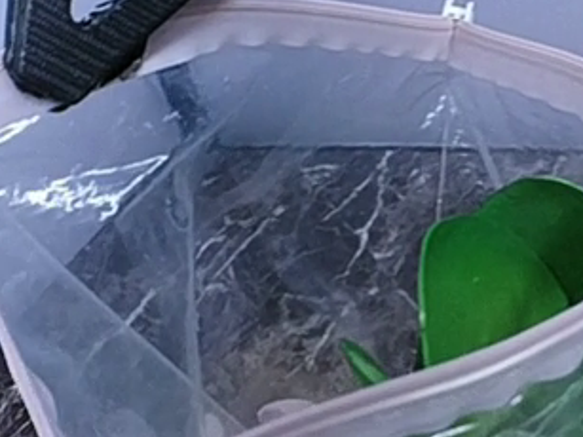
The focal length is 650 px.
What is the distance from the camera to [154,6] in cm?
12.8

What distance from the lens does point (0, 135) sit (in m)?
0.124

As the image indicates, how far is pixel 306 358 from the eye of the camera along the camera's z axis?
0.457 meters

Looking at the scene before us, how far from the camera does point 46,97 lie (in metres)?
0.121

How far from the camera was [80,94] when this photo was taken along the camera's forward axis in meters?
0.123

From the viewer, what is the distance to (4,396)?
21.42 inches

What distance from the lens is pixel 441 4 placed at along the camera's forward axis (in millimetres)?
614

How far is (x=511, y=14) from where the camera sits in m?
0.584

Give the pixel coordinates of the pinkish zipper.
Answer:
[388, 411]

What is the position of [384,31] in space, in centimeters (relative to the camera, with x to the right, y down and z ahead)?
(2.5, -5.1, 17.3)
